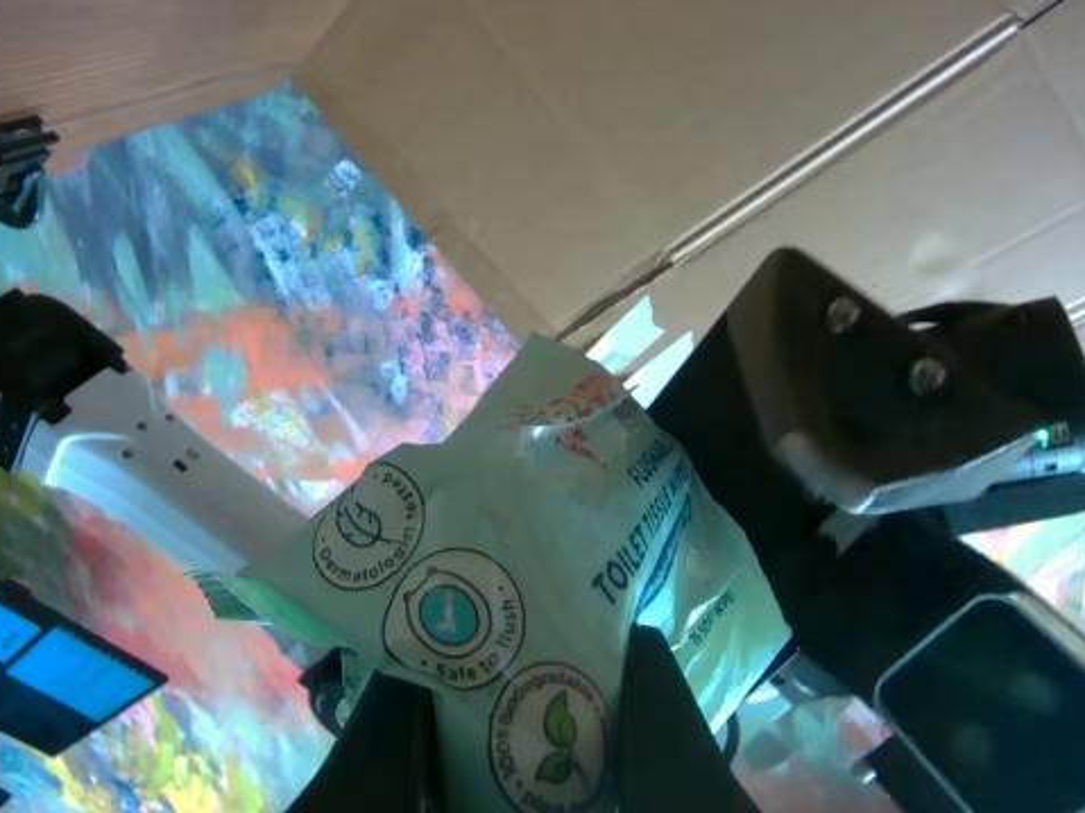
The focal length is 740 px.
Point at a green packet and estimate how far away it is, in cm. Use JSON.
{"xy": [522, 537], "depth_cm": 8.2}
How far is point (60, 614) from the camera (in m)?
1.398
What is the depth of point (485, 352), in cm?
103.0
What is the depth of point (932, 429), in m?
0.137
